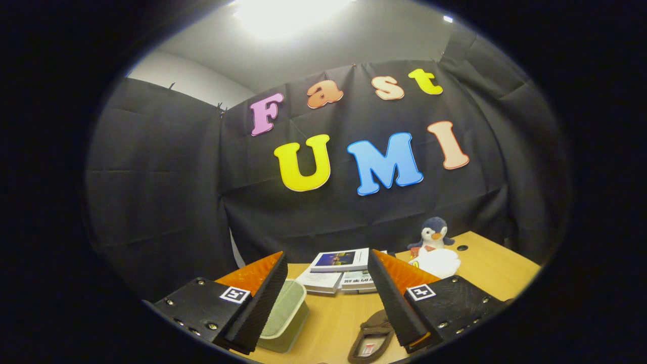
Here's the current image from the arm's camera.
The estimated depth of the plush penguin at (433,233) from the camera is 482 millimetres.
The direct distance between the plush penguin at (433,233) and pixel (215,153) works out to 1371 millimetres.
Looking through the camera, pixel (333,183) is about 865 millimetres away.
